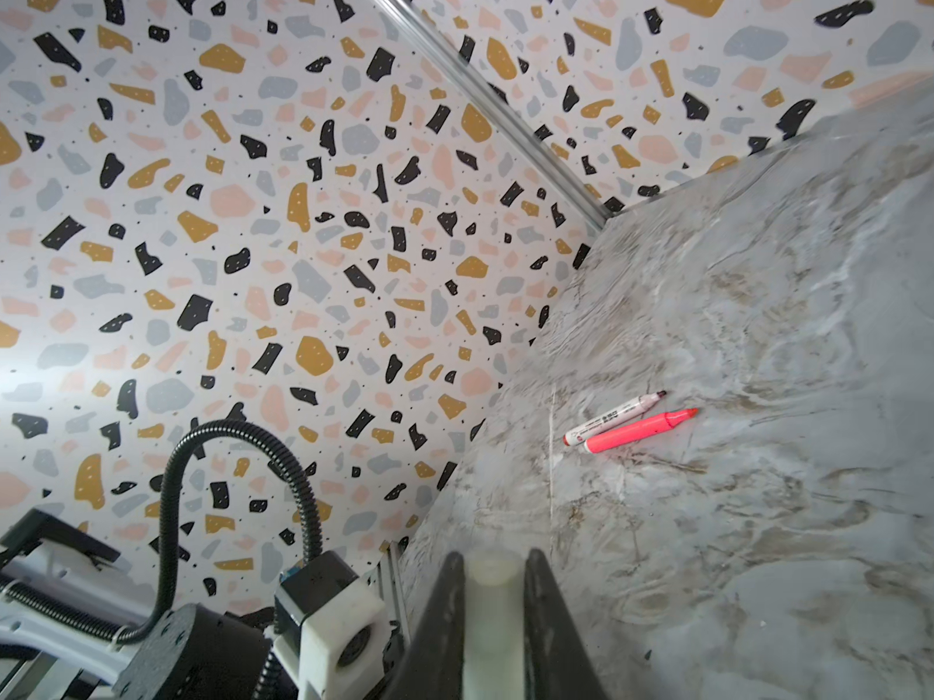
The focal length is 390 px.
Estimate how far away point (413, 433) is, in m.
0.734
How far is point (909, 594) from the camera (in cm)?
18.4
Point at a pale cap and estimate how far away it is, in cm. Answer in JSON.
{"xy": [490, 597], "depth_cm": 7.8}
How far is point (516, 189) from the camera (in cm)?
78.2
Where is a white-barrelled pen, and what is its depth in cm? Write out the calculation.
Pixel: (610, 417)
Edges: (563, 441), (664, 393)
Apparent size = √((664 - 563)² + (441 - 393)²) = 112 px
Actual size ≈ 12.2 cm
Distance from the camera = focal length · actual size / apparent size = 390 · 12.2 / 112 = 42.5 cm
